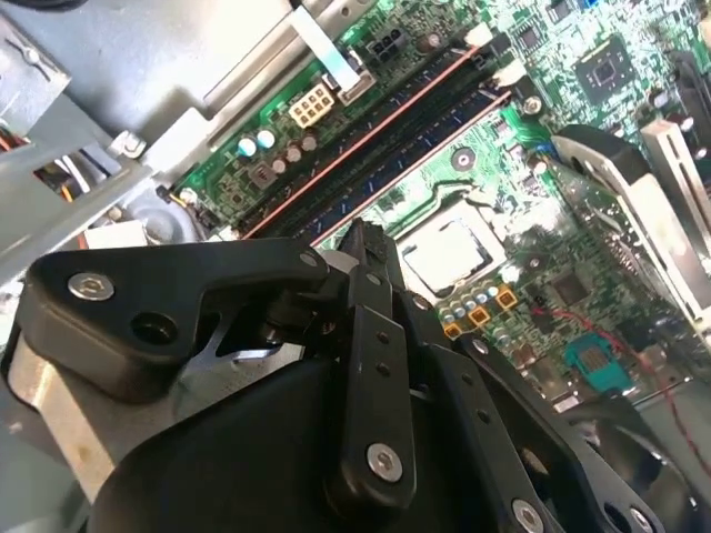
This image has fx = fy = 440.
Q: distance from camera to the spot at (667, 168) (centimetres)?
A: 20.9 centimetres or so.
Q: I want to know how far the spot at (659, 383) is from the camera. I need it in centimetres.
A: I'd say 24.4 centimetres.
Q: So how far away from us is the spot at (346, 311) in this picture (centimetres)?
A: I'd estimate 10.0 centimetres.
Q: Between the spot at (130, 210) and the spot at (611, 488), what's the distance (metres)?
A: The distance is about 0.240 metres.
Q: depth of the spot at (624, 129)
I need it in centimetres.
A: 21.2 centimetres.
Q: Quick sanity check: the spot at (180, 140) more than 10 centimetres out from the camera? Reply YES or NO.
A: YES
